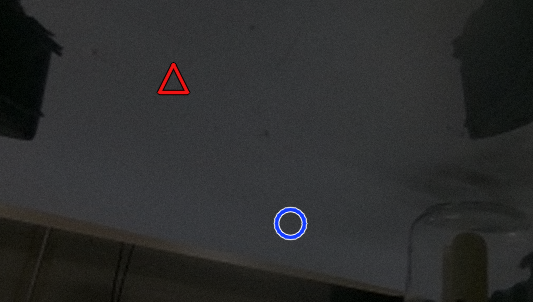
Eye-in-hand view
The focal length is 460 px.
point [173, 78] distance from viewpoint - 23.3 cm
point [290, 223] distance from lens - 39.5 cm
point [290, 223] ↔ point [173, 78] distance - 20.2 cm
